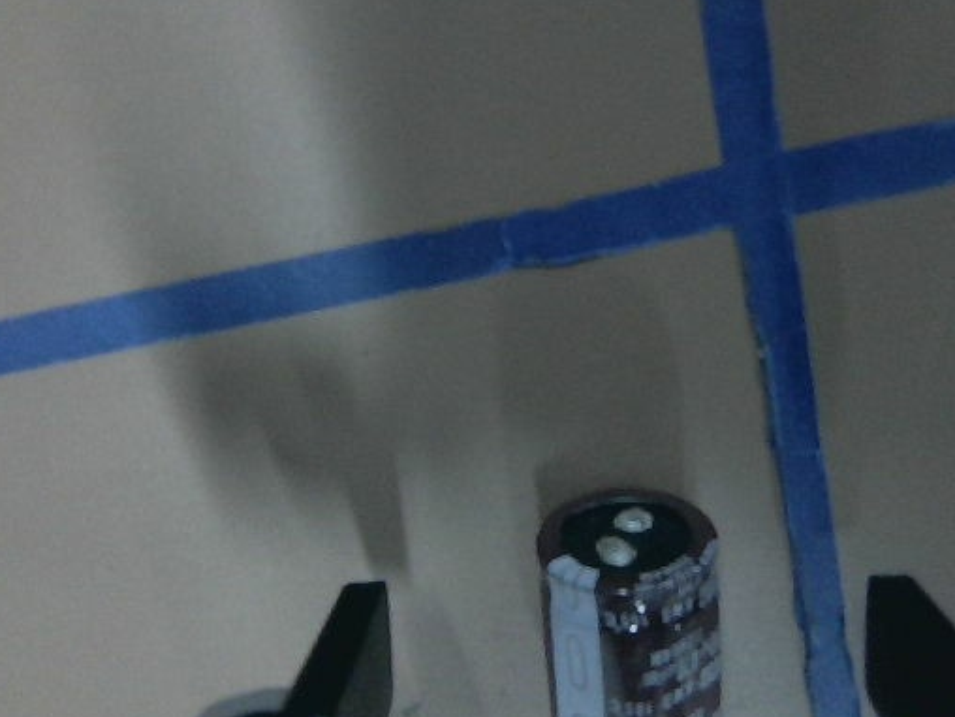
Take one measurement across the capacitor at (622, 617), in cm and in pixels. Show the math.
Physical span ≈ 3.0 cm
Edges: (545, 621), (718, 613)
Apparent span = √((718 − 545)² + (621 − 613)²) = 173 px
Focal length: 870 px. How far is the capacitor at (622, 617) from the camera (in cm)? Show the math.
Distance = focal length × physical span / apparent span = 870 × 3.0 / 173 = 15.1 cm
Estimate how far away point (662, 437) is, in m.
0.16
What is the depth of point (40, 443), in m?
0.16
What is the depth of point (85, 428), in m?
0.16
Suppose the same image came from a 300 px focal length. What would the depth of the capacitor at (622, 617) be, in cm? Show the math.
Distance = focal length × physical span / apparent span = 300 × 3.0 / 173 = 5.2 cm
